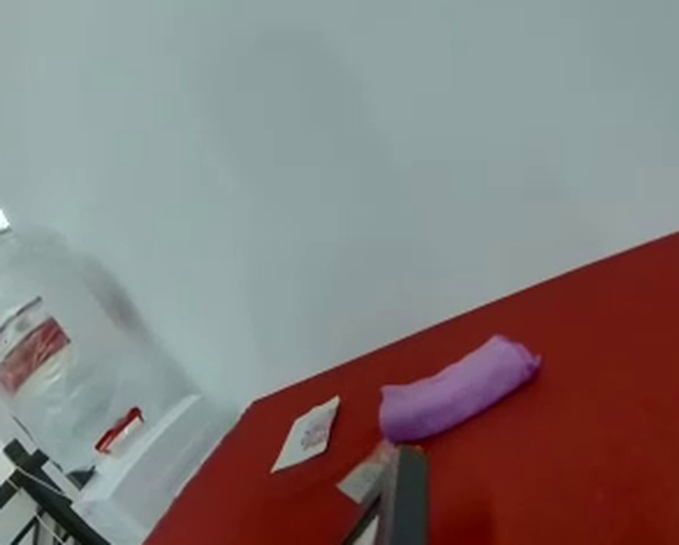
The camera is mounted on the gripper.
Query: Of the two, the surface at (135, 163) and the thin dark strip at (397, 513), which one is farther back?
Result: Of the pair the surface at (135, 163) and the thin dark strip at (397, 513), the one farther out is the surface at (135, 163).
Query: How far is the thin dark strip at (397, 513) located from the surface at (652, 233)? I need it in cm. A rough figure will do.
Result: The thin dark strip at (397, 513) and the surface at (652, 233) are 48 cm apart.
Query: How much distance separates the camera from the surface at (515, 170)? I need it in cm. A rough figure will do.
Result: The range from the camera to the surface at (515, 170) is 41 cm.
Query: Check which of the surface at (272, 298) and the surface at (506, 137) is farther from the camera.
Result: As for the surface at (272, 298) and the surface at (506, 137), the farther away is the surface at (272, 298).
Query: Estimate the true distance between the surface at (601, 506) and the surface at (135, 163). I need it in cm. A rough figure will do.
Result: The real-world distance between the surface at (601, 506) and the surface at (135, 163) is approximately 77 cm.
Query: camera to the surface at (457, 509) distance pls
I need it in cm. A rough figure will do.
Result: The surface at (457, 509) appears at a camera distance of 18 cm.
Query: Judging by depth only, is the surface at (652, 233) nearer to the viewer than the surface at (601, 506)? (Y/N)
Result: N.
